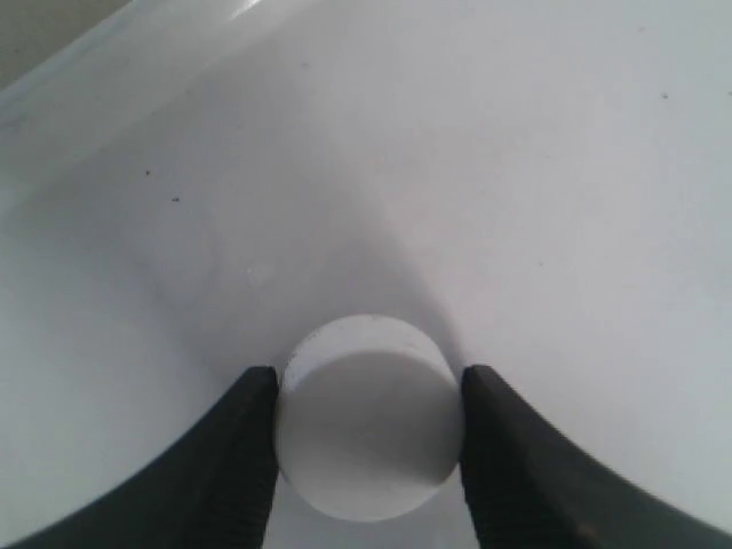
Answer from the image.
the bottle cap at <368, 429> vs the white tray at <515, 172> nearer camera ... bottle cap
